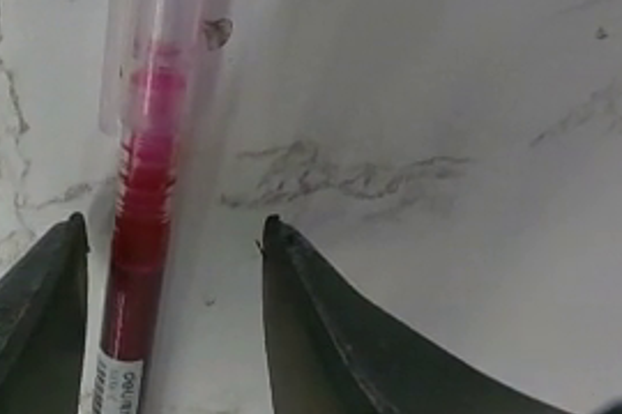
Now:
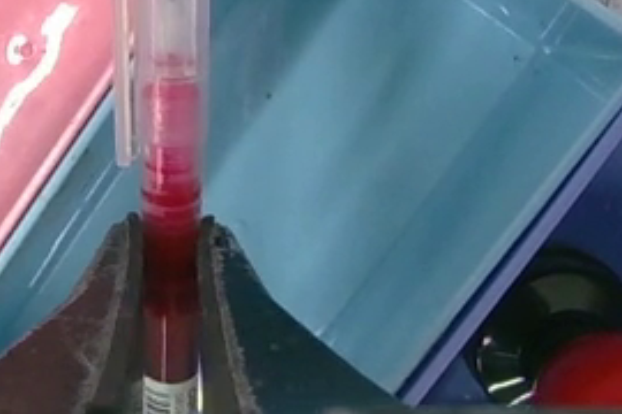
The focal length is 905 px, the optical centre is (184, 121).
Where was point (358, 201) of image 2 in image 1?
out of view
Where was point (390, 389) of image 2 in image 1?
on the gripper
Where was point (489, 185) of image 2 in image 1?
out of view
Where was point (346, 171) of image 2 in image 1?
out of view
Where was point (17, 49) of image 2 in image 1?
out of view
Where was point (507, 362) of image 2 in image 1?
out of view
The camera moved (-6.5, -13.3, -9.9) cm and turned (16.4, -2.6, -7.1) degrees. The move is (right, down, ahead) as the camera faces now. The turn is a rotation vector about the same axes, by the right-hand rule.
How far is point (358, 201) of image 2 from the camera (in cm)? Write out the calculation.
In image 1: out of view, so can't triangulate
Depth: about 22.8 cm
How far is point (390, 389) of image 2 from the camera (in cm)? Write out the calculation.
In image 1: it moves with the camera, so can't triangulate
Depth: about 8.1 cm
